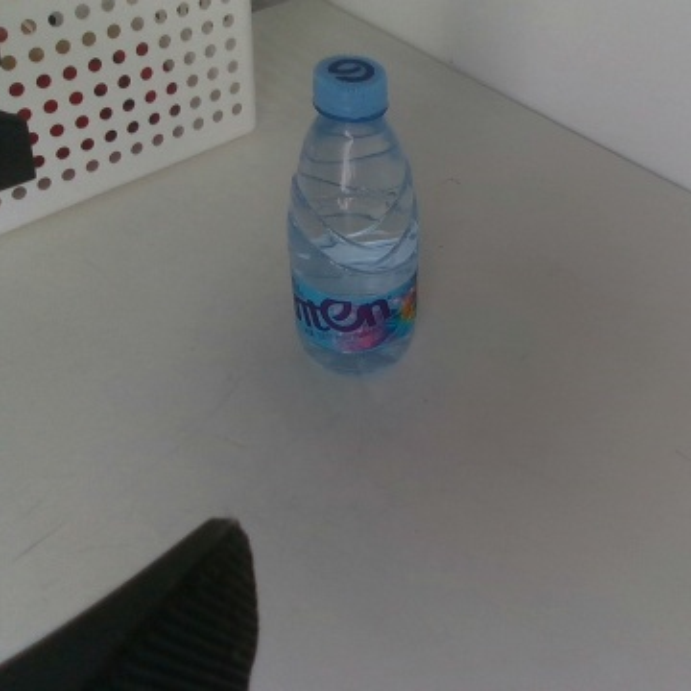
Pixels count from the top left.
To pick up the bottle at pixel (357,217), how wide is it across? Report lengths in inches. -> Just about 2.4 inches.
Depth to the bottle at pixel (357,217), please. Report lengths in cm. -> It's 40.3 centimeters away.
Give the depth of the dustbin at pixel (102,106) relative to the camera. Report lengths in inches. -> Around 20.6 inches.
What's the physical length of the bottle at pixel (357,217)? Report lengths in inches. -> About 6.3 inches.
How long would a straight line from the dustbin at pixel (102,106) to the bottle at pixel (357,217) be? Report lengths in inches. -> ~8.8 inches
